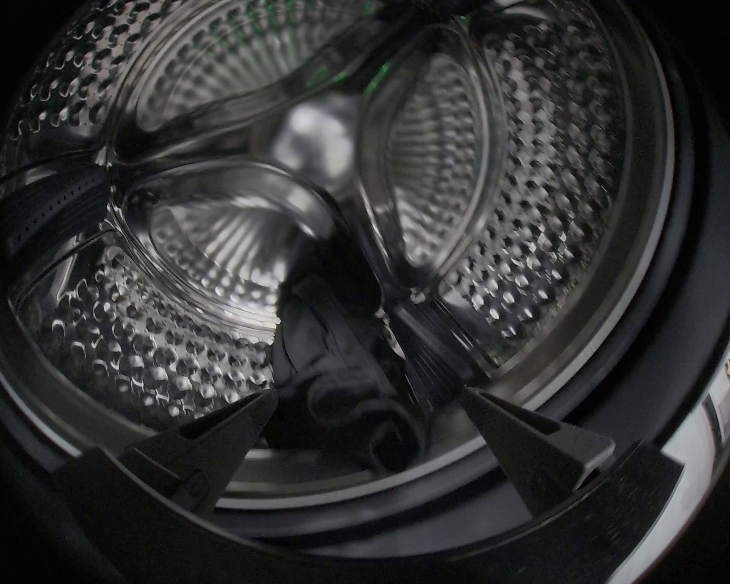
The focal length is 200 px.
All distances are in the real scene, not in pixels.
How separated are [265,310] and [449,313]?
0.863 ft

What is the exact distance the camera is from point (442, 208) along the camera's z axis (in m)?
0.258

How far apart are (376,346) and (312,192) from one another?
6.98 inches

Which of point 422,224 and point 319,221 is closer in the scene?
point 319,221

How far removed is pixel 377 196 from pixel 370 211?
1.9 centimetres

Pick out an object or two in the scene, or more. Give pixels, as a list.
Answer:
- drum (531, 191)

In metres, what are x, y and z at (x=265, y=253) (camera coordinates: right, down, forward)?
(-0.122, -0.047, 0.225)

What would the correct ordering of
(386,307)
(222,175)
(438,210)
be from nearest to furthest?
(222,175) < (438,210) < (386,307)

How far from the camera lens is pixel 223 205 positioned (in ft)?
0.580

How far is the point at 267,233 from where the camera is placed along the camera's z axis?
210 mm

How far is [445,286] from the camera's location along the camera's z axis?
29.7cm

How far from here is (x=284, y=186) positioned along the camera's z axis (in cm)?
18.4

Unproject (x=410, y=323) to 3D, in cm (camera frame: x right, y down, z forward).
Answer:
(5.9, 4.2, 24.9)

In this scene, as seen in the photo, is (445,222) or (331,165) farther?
(445,222)

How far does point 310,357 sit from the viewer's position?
186 millimetres

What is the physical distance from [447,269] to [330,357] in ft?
0.728

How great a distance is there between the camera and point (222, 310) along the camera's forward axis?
0.241 m

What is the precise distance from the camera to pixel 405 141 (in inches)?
7.33
